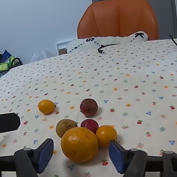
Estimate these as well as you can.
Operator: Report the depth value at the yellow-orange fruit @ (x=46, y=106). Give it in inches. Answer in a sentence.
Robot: In this image, the depth of the yellow-orange fruit @ (x=46, y=106) is roughly 10 in.
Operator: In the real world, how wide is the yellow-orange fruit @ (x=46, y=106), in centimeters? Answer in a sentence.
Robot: The real-world width of the yellow-orange fruit @ (x=46, y=106) is close to 3 cm.
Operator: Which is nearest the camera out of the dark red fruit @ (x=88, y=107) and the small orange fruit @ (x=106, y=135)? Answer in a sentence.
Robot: The nearer to the camera, of the dark red fruit @ (x=88, y=107) and the small orange fruit @ (x=106, y=135), is the small orange fruit.
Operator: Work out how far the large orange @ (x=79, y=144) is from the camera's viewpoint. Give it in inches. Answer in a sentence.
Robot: Seen from the camera, the large orange @ (x=79, y=144) lies at a depth of 6 in.
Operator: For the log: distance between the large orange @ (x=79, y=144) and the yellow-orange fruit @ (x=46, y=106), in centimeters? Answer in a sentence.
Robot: Going straight from the large orange @ (x=79, y=144) to the yellow-orange fruit @ (x=46, y=106) covers 12 cm.
